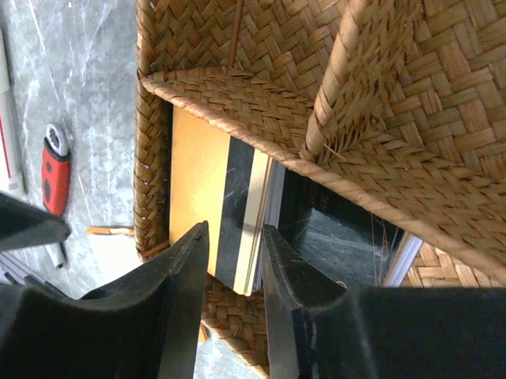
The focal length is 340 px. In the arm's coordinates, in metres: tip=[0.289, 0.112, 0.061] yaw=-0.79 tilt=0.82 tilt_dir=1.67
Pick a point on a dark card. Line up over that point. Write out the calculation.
Dark card: pixel (337, 233)
Where the gripper would land: (239, 227)
Offset right in the image ~ 0.031 m
Offset up in the image ~ -0.006 m
Image right, in the arm's axes = (cos(yaw), sin(yaw)) = (cos(-0.79), sin(-0.79)) = (0.704, -0.710)
Image up, in the arm's axes = (-sin(yaw), cos(yaw)) = (0.710, 0.704)
Move = offset right * image right + offset up * image up = 0.031 * (0.704, -0.710) + (-0.006) * (0.710, 0.704) = (0.018, -0.026) m
New position = tip + move = (0.289, 0.112) + (0.018, -0.026) = (0.307, 0.086) m
Length of the move = sqrt(0.018**2 + (-0.026)**2) = 0.032 m
Already lined up (within 0.02 m)? 0.032 >= 0.02, so no
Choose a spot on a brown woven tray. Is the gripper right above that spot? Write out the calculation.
Brown woven tray: pixel (459, 118)
Where the gripper would land: (239, 227)
Offset right in the image ~ 0.068 m
Offset up in the image ~ 0.050 m
Image right, in the arm's axes = (cos(yaw), sin(yaw)) = (cos(-0.79), sin(-0.79)) = (0.704, -0.710)
Image up, in the arm's axes = (-sin(yaw), cos(yaw)) = (0.710, 0.704)
Move = offset right * image right + offset up * image up = 0.068 * (0.704, -0.710) + 0.050 * (0.710, 0.704) = (0.083, -0.013) m
New position = tip + move = (0.289, 0.112) + (0.083, -0.013) = (0.372, 0.099) m
Length of the move = sqrt(0.083**2 + (-0.013)**2) = 0.084 m
Lined up (within 0.02 m)? 0.084 >= 0.02, so no
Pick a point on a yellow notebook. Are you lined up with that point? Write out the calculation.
Yellow notebook: pixel (238, 185)
Where the gripper would land: (239, 227)
Offset right in the image ~ 0.000 m
Offset up in the image ~ 0.020 m
Image right, in the arm's axes = (cos(yaw), sin(yaw)) = (cos(-0.79), sin(-0.79)) = (0.704, -0.710)
Image up, in the arm's axes = (-sin(yaw), cos(yaw)) = (0.710, 0.704)
Move = offset right * image right + offset up * image up = 0.000 * (0.704, -0.710) + 0.020 * (0.710, 0.704) = (0.014, 0.014) m
New position = tip + move = (0.289, 0.112) + (0.014, 0.014) = (0.303, 0.126) m
Length of the move = sqrt(0.014**2 + 0.014**2) = 0.01980 m
Lined up (within 0.02 m)? 0.01980 < 0.02, so yes
